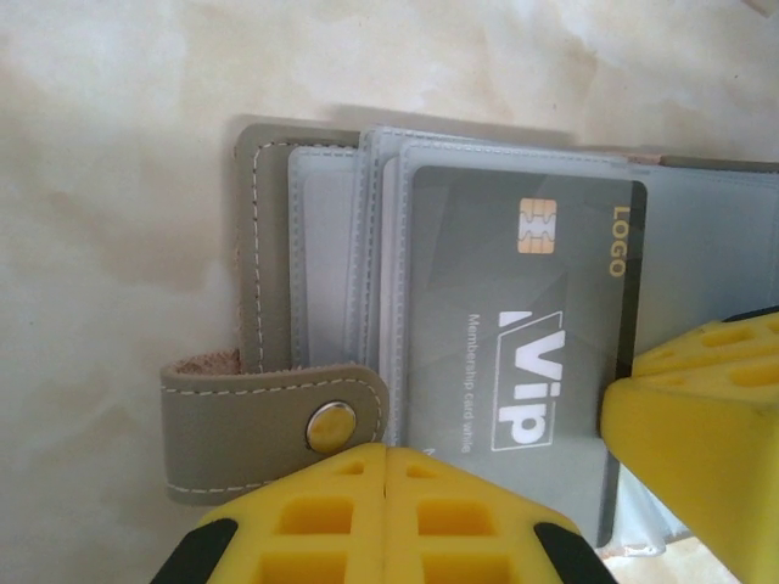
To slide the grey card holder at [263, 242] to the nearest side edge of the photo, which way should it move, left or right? left
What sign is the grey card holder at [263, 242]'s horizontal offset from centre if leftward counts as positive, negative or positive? positive
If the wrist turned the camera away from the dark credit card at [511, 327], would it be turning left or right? left
